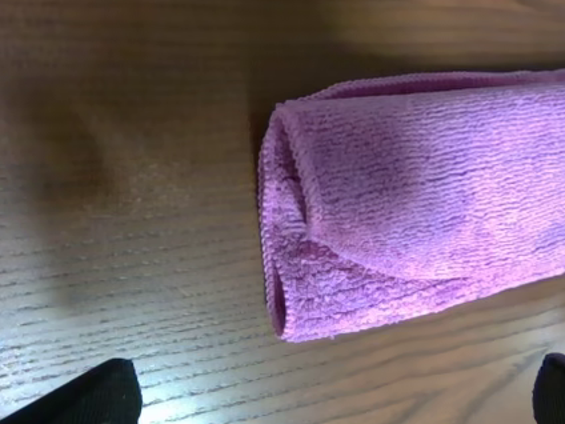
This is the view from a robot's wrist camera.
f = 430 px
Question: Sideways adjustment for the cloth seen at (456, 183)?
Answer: Right by 4.5 cm.

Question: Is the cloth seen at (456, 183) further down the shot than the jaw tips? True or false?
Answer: False.

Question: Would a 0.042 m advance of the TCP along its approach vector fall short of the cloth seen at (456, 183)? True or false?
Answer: True.

